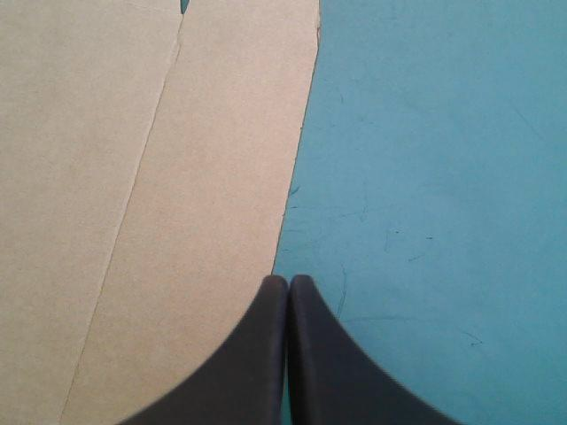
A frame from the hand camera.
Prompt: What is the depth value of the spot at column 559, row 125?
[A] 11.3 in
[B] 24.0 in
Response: [A]

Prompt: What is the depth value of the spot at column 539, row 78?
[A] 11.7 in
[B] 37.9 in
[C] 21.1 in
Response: [A]

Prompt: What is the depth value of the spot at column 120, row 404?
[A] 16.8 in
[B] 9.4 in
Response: [B]

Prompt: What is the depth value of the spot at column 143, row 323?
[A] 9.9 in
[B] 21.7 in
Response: [A]

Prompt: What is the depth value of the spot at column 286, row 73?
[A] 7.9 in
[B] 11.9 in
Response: [B]

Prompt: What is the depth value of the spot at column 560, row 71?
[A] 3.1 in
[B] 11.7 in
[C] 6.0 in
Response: [B]

